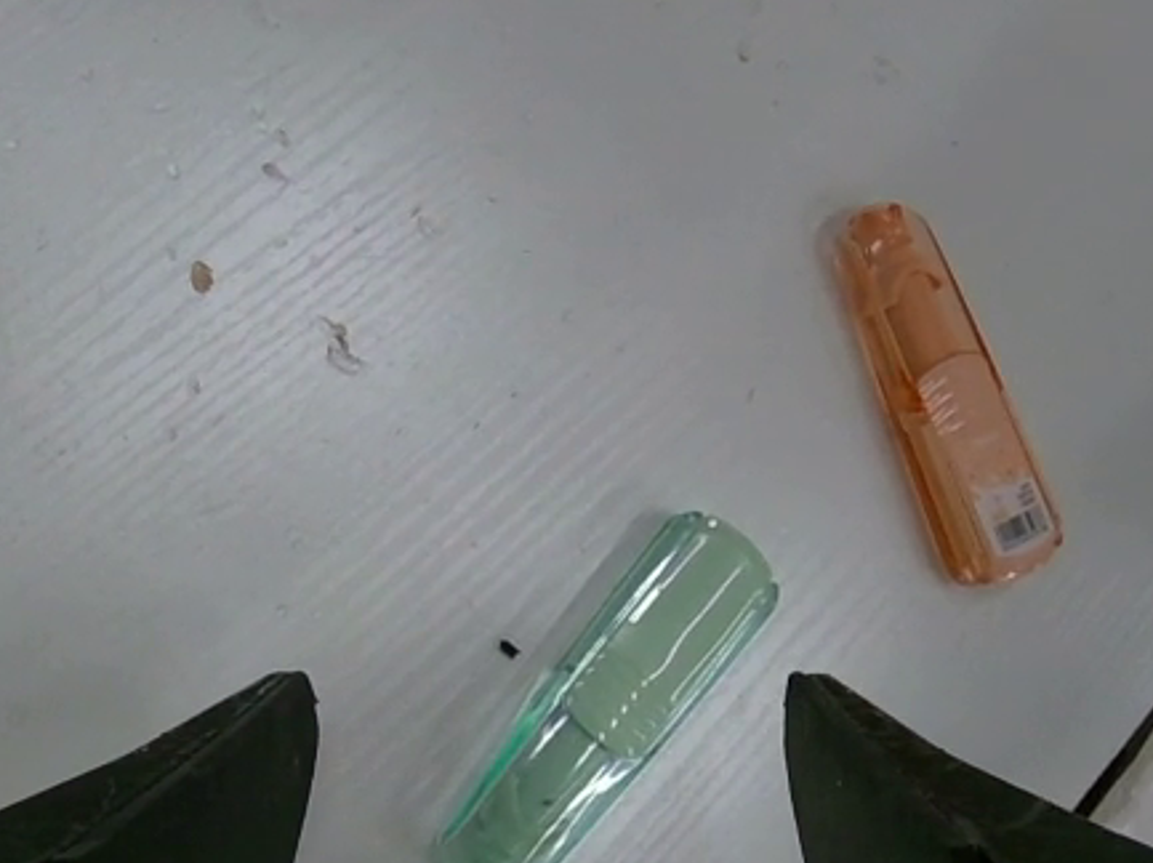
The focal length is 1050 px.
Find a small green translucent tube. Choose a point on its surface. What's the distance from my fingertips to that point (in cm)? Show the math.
Where the fingertips would meet: at (541, 696), depth: about 14.9 cm
Small green translucent tube: at (696, 595), depth: about 19.9 cm
Forward = object depth - fingertip depth = 19.9 - 14.9 = 5.0 cm
Right of the fingertips: about 2.7 cm
Down from the fingertips: about -1.4 cm
Total distance = sqrt(forward^2 + right^2 + down^2) = sqrt(5.0^2 + 2.7^2 + (-1.4)^2) = 5.9 cm
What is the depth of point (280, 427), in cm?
19.2
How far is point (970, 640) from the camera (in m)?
0.232
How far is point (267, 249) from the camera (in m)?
0.193
